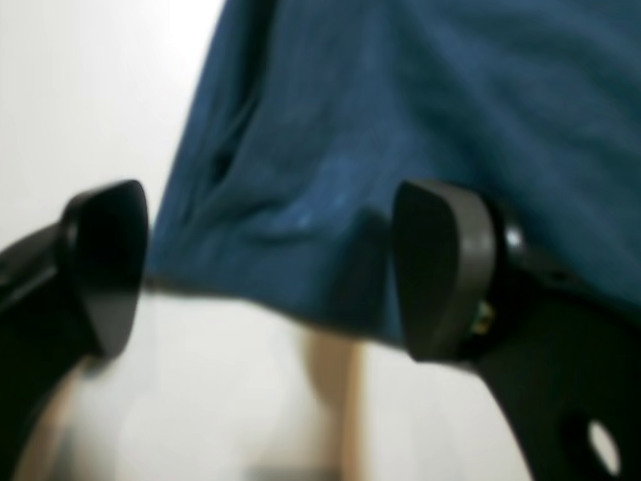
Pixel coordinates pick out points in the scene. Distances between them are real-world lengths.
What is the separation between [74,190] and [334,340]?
92 millimetres

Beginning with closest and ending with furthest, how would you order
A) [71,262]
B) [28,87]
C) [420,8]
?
[71,262] < [28,87] < [420,8]

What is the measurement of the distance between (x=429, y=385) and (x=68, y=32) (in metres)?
0.16

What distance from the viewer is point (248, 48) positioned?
127 millimetres

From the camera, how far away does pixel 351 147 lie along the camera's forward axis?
0.14 meters

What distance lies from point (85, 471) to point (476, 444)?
0.14m

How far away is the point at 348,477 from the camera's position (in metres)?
0.15

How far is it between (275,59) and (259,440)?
4.77 inches

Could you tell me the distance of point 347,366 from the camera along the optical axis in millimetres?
146

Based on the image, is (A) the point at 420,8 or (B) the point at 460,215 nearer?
(B) the point at 460,215

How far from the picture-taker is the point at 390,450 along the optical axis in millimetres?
154

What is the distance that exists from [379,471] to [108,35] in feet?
0.54

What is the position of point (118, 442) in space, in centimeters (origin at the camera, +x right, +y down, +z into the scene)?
(-6.1, 6.1, 12.3)

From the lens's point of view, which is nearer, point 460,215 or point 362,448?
point 460,215

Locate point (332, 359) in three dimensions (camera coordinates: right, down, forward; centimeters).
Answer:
(0.3, 4.0, 14.4)

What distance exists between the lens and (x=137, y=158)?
0.388 feet

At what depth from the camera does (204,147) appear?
12.5cm

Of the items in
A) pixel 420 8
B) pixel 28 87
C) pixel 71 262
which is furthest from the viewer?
pixel 420 8

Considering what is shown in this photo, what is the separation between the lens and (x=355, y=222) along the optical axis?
0.14m

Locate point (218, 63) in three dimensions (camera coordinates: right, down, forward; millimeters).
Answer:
(-31, -53, 124)

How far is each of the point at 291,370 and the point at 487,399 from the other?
7.8cm

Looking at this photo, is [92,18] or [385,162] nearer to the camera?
[92,18]

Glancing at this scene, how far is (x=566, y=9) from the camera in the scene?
166 mm
